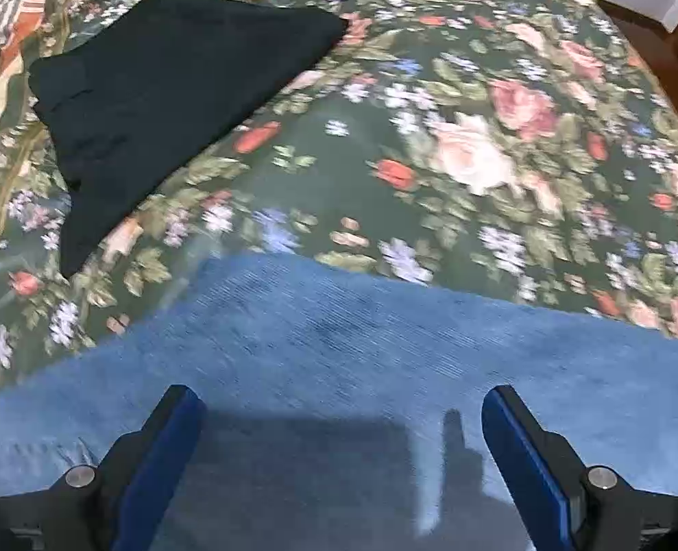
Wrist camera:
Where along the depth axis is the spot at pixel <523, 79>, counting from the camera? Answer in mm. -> 286 millimetres
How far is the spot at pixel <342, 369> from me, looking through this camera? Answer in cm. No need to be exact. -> 14 centimetres
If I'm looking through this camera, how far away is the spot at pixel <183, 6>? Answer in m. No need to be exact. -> 0.34 metres
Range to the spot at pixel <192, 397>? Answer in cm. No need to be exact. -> 11 centimetres
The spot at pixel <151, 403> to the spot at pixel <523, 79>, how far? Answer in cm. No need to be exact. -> 33 centimetres
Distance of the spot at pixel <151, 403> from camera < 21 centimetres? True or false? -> True
